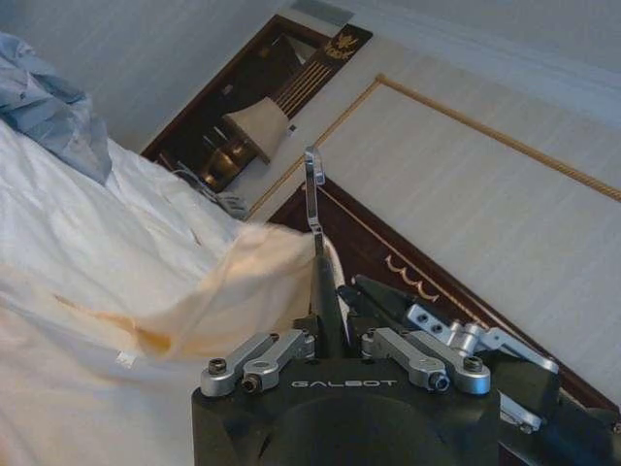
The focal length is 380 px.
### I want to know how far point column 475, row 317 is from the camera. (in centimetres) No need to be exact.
~175 cm

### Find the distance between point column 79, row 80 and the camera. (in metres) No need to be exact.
~2.92 m

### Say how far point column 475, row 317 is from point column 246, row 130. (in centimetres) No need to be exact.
~174 cm

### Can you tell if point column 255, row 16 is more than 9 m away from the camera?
no

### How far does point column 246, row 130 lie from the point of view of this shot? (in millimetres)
~2470 mm

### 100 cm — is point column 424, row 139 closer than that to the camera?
no

